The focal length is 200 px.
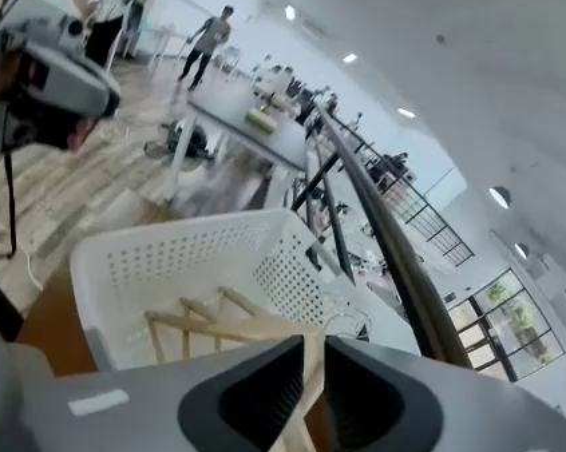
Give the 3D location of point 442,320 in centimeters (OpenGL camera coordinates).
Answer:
(30.7, -18.5, -29.8)

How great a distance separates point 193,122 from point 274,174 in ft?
4.691

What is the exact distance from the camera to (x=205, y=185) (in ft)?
6.353

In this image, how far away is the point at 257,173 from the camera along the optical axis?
2.585m

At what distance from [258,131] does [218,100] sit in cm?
38.4

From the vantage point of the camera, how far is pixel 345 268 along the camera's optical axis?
27.10 inches

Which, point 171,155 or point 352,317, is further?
point 171,155

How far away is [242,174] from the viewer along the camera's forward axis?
7.910 ft

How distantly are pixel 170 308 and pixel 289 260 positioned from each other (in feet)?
0.822

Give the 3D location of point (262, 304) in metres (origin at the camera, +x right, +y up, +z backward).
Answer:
(-0.053, -0.194, -0.489)

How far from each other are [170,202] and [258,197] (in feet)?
3.005

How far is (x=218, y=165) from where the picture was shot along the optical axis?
2.293 m

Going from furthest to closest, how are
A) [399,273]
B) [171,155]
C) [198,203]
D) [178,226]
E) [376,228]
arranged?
[171,155]
[198,203]
[376,228]
[399,273]
[178,226]

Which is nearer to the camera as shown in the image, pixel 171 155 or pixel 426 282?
pixel 426 282

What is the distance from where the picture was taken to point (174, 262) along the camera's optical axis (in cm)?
28.6

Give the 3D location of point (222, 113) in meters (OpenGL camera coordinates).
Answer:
(-0.387, 0.698, -1.188)

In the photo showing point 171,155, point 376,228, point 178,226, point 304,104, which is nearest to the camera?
point 178,226

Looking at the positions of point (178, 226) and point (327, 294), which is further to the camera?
point (327, 294)

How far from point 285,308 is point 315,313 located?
79 millimetres

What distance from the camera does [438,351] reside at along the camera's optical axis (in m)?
0.266

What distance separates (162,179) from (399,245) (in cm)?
191.9

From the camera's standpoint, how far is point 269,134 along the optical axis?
4.511 ft

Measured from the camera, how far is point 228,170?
231.6 cm
